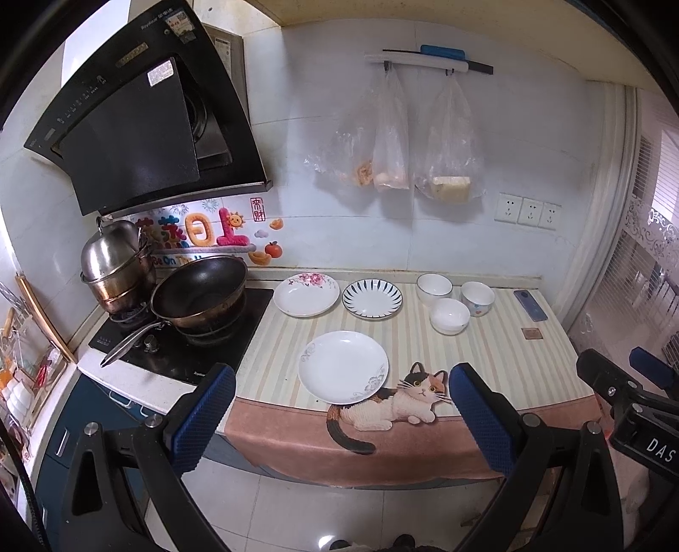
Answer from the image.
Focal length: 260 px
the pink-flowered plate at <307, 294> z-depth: 82.3 cm.
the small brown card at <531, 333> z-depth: 61.3 cm.
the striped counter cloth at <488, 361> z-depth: 56.6 cm.
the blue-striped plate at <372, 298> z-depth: 79.3 cm.
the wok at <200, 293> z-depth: 72.2 cm.
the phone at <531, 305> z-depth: 70.0 cm.
